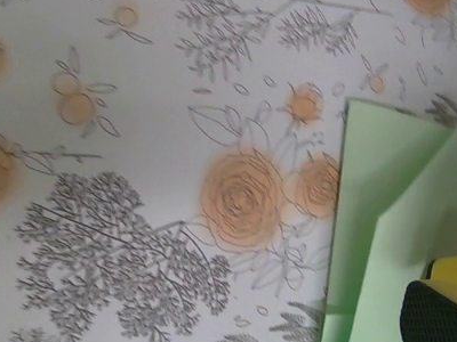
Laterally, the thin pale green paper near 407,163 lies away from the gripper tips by 11.7 cm to the right.
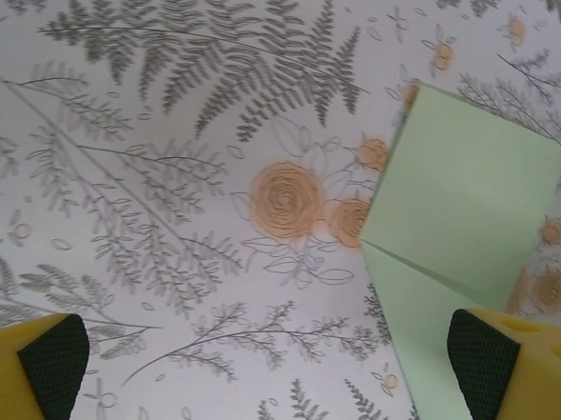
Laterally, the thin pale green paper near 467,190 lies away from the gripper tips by 12.1 cm to the right.
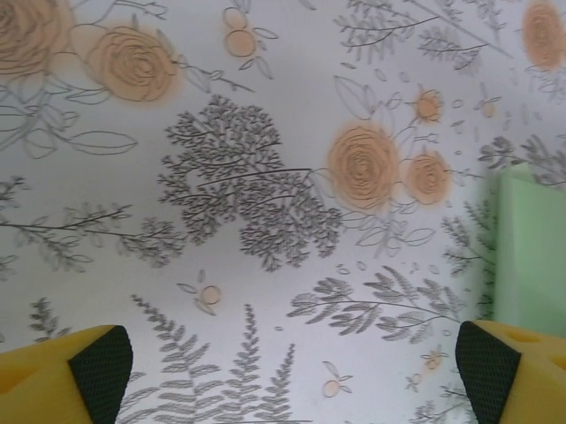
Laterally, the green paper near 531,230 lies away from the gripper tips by 14.6 cm to the right.
